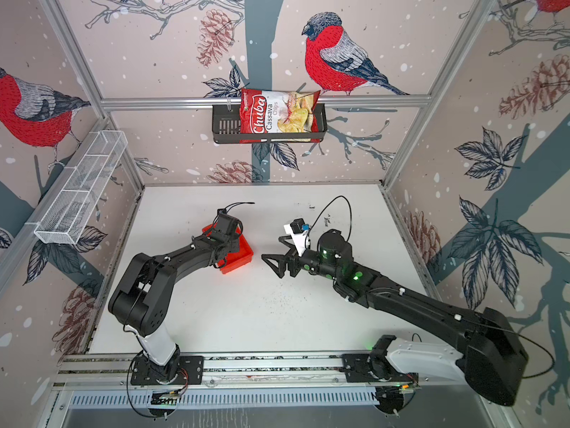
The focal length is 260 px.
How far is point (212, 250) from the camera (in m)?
0.663
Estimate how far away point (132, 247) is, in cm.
104.8
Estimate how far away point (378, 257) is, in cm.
99.3
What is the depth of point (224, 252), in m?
0.719
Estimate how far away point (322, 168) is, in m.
1.215
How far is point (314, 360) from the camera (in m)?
0.781
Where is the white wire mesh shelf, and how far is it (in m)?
(87, 177), 0.827 m
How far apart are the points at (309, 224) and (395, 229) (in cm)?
62.5
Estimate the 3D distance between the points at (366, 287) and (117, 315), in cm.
50.9
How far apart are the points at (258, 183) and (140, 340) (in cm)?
87.5
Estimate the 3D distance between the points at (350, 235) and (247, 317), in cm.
48.9
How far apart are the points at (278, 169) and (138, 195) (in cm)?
69.2
